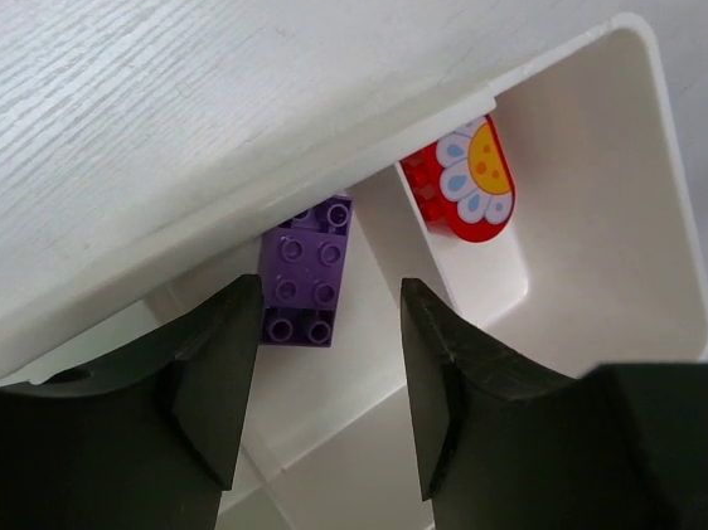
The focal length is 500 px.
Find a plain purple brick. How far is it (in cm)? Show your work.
Location: (301, 259)
Endpoints: (260, 264), (341, 274)
Size in pixels = √((341 - 260)² + (274 - 264)²) = 82 px
Real size ≈ 3.3 cm
Depth = focal length × real size / size in pixels = 500 × 3.3 / 82 = 20.1 cm
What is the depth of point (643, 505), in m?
0.033
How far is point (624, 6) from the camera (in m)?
0.274
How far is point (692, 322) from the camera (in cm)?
19.9
